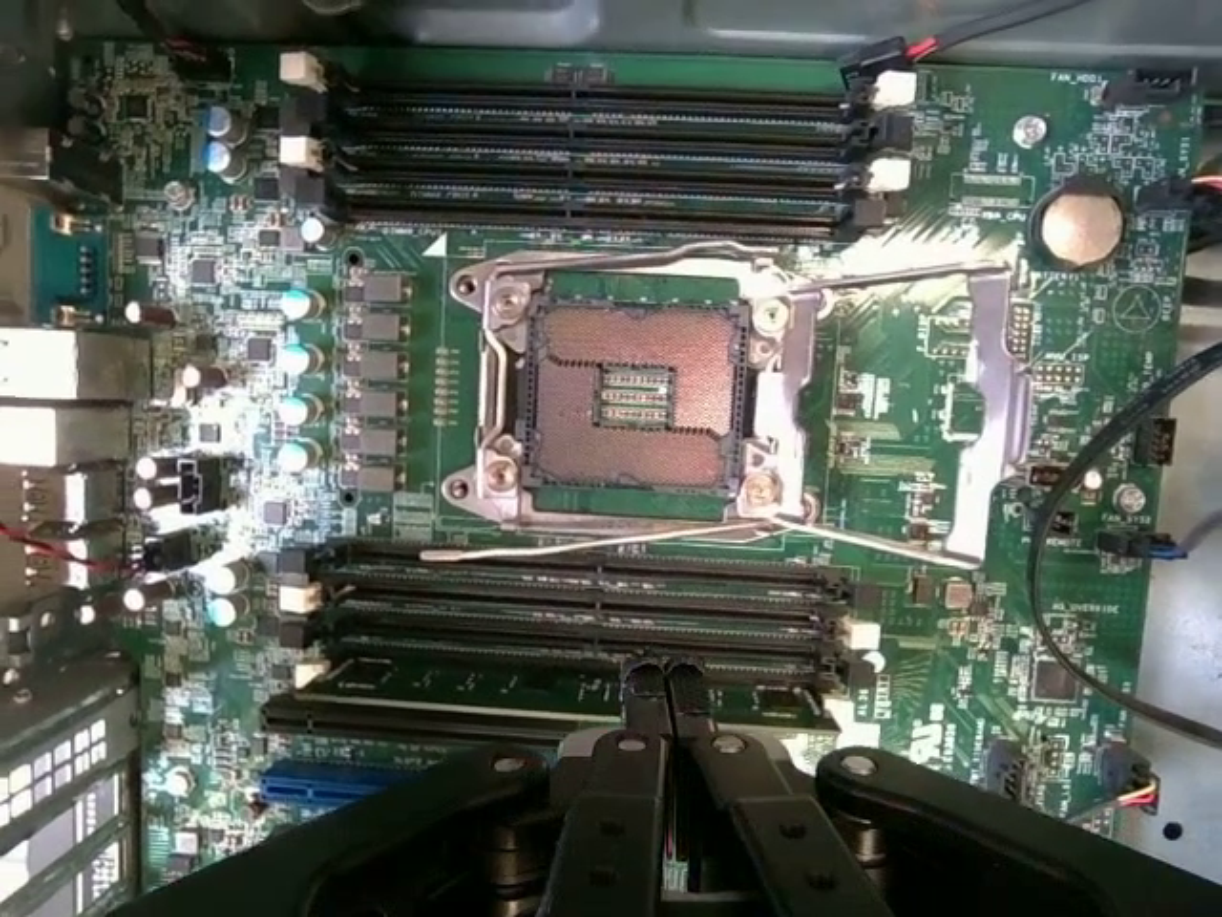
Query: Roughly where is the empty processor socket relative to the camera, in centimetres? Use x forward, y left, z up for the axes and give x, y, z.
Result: 20.3, -0.6, 2.0
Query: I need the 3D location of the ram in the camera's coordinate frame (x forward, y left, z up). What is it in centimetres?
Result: 20.3, 3.5, -5.5
